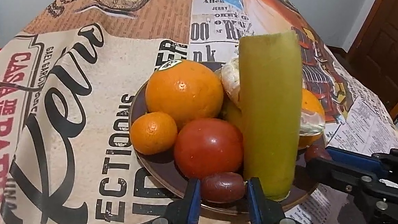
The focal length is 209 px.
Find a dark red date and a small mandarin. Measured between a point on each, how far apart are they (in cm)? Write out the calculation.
Dark red date: pixel (222, 186), depth: about 11.9 cm
Small mandarin: pixel (153, 133), depth: about 13.0 cm
Difference in the image plane: about 5.5 cm
Depth difference = 13.0 - 11.9 = 1.1 cm
Total distance = sqrt(difference in the image plane^2 + depth difference^2) = sqrt(5.5^2 + 1.1^2) = 5.6 cm
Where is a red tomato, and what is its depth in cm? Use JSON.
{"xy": [208, 148], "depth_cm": 12.9}
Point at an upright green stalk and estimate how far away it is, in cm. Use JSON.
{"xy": [271, 123], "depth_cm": 11.2}
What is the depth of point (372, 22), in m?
1.436
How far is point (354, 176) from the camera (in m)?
0.116
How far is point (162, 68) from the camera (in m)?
0.155
